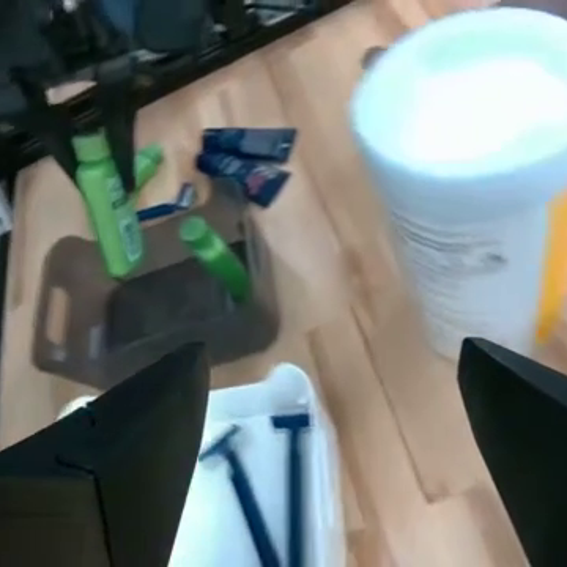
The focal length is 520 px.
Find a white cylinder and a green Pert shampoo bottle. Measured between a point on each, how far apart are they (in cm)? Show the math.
White cylinder: pixel (482, 95), depth ≈ 21.3 cm
Green Pert shampoo bottle: pixel (98, 180), depth ≈ 33.8 cm
Gap in the image plane ≈ 20.9 cm
Depth gap = 33.8 − 21.3 = 12.5 cm
Total distance = √(gap in the image plane² + depth gap²) = √(20.9² + 12.5²) = 24.4 cm
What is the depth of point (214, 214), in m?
0.471
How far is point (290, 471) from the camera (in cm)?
36.5
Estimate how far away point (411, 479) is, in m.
0.348
